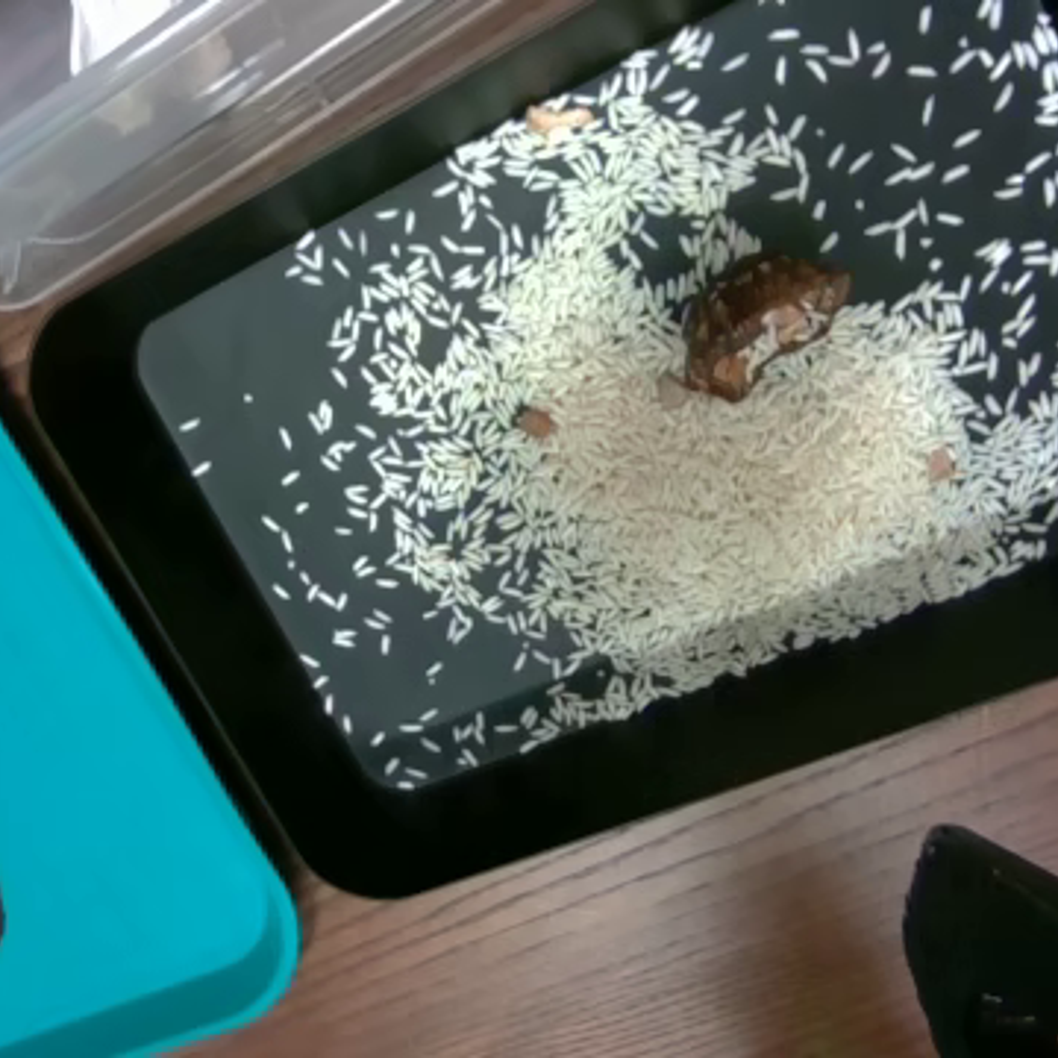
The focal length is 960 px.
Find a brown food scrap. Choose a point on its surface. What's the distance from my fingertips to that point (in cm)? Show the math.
Where the fingertips would meet: pixel (445, 875), depth ≈ 9.5 cm
Brown food scrap: pixel (780, 295), depth ≈ 22.3 cm
Ahead = object depth - fingertip depth = 22.3 - 9.5 = 12.8 cm
Right of the fingertips ≈ 7.8 cm
Down from the fingertips ≈ -8.9 cm
Total distance = sqrt(ahead^2 + right^2 + down^2) = sqrt(12.8^2 + 7.8^2 + (-8.9)^2) = 17.4 cm
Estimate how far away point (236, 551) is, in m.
0.290
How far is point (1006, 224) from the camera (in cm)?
23.5
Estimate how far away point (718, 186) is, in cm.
24.1
